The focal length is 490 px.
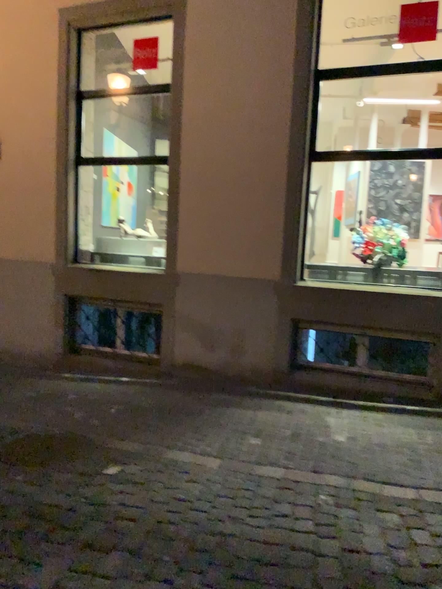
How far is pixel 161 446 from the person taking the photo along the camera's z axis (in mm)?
3828

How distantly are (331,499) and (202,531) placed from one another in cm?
86

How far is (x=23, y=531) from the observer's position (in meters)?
2.60

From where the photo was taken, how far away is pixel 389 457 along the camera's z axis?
357 cm

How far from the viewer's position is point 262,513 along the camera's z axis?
110 inches

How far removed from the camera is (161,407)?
4.84m

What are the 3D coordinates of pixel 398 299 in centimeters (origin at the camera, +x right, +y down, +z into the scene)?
(178, 11, 488)

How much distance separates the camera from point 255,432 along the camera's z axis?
4078 mm

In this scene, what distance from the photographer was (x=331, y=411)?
14.9 ft

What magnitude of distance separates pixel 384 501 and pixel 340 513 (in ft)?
1.09

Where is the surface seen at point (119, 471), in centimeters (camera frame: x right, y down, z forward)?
(-69, 127, 337)

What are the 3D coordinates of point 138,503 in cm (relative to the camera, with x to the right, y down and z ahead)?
(-49, 128, 289)

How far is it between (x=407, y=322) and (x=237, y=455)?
7.71ft

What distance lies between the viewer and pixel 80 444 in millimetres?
3930

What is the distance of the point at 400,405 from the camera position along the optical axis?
470cm
